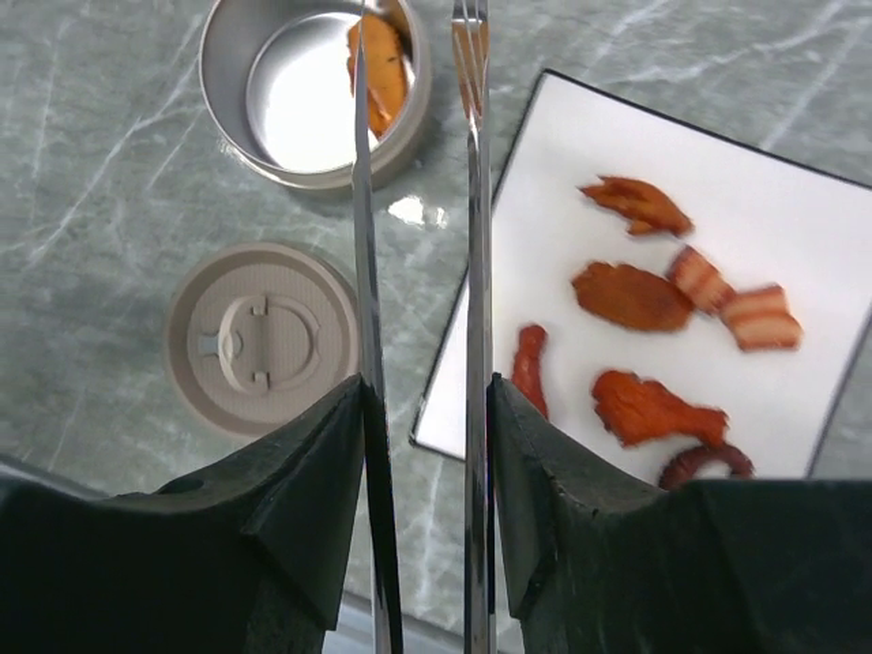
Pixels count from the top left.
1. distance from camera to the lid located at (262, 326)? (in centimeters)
It's roughly 30.2 centimeters from the lens.
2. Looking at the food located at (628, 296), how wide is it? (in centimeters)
Approximately 3.1 centimeters.
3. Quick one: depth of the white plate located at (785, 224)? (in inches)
Around 11.4 inches.
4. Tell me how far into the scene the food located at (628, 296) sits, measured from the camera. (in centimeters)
The food located at (628, 296) sits about 28.5 centimeters away.
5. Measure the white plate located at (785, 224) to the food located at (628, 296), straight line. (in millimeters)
Around 96 millimeters.
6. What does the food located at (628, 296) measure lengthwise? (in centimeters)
6.4 centimeters or so.
